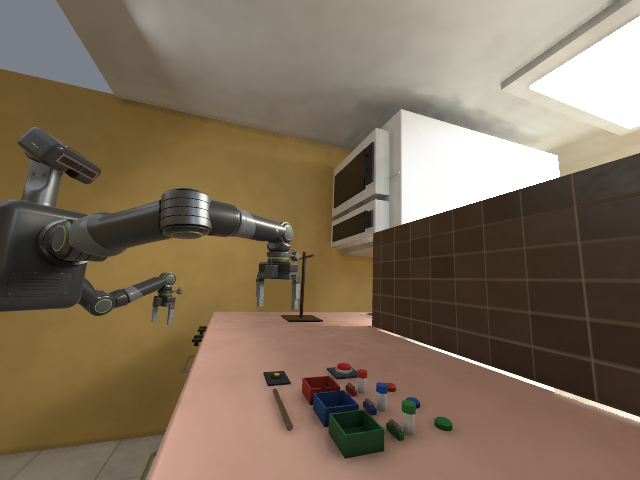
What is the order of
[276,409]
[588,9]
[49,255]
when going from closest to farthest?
[276,409] → [49,255] → [588,9]

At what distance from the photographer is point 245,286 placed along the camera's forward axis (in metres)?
2.36

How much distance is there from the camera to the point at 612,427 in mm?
532

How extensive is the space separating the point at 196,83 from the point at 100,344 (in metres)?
2.11

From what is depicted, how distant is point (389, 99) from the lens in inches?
82.75

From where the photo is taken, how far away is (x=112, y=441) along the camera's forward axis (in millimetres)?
1906

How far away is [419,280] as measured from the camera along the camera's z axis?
1.29 m

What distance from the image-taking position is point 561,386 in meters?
0.72

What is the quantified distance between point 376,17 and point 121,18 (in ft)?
4.84

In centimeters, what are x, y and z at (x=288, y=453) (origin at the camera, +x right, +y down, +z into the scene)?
(-4.9, 33.3, 40.9)

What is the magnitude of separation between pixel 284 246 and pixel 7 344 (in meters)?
2.40

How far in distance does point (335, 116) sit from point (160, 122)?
1545 millimetres

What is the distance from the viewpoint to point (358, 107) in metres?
2.21

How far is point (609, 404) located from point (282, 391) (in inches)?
30.89

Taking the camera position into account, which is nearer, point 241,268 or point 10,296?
point 10,296

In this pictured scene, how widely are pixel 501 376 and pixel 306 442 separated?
70.0 centimetres

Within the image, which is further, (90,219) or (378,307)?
(378,307)

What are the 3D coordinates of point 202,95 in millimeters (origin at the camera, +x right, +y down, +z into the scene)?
(-965, -1187, 2151)

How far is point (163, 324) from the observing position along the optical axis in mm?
2114

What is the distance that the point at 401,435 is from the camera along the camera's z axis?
45.4cm

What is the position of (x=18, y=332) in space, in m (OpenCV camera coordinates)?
(-2.099, 0.644, 1.823)

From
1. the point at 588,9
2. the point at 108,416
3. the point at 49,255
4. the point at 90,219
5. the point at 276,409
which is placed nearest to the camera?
the point at 276,409

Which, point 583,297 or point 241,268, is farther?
point 241,268
